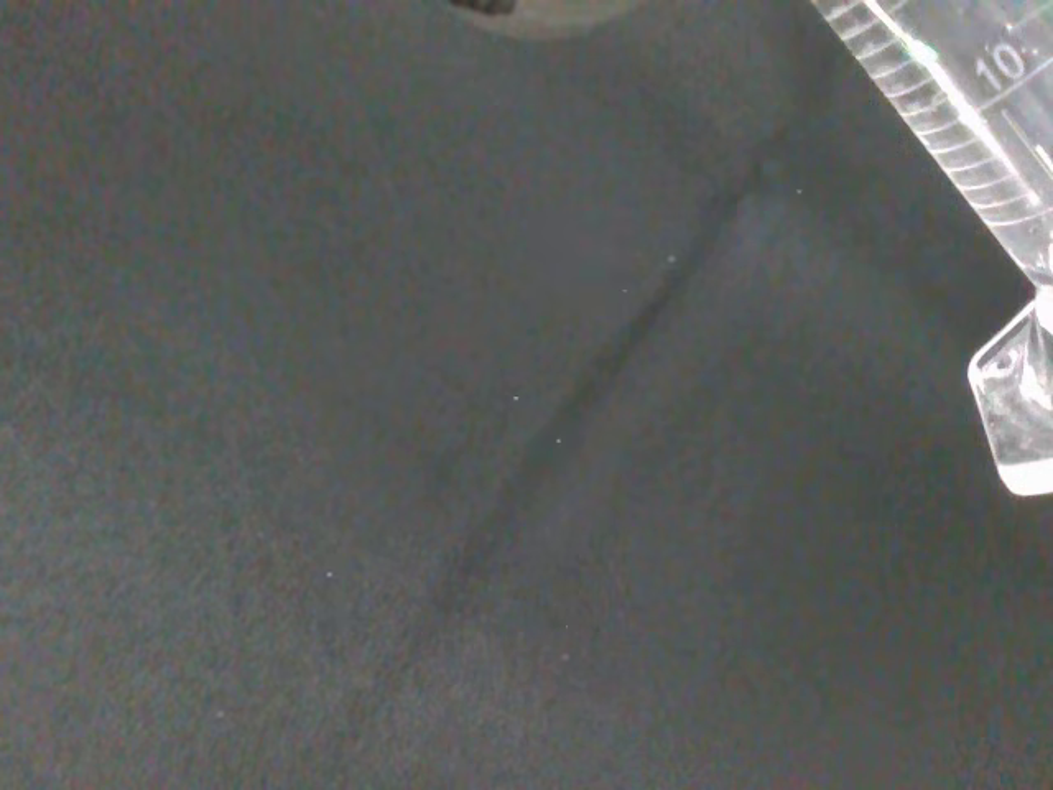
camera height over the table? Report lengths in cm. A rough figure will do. It's 26 centimeters up.
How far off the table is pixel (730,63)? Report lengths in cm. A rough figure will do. It's 0 centimeters up.
